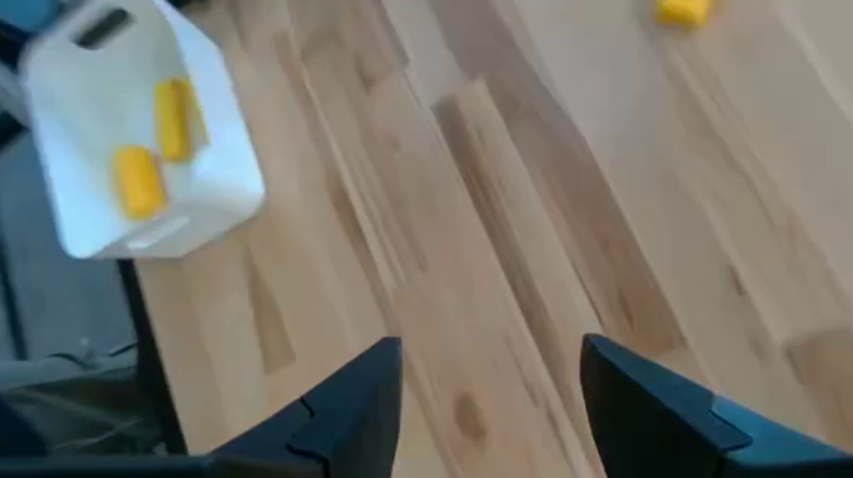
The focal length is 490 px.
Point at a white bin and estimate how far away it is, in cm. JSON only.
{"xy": [88, 83], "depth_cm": 42.1}
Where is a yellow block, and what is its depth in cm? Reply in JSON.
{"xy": [134, 164], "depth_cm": 42.0}
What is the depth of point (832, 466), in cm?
4.4
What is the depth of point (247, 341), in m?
0.402
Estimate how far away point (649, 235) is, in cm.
30.9
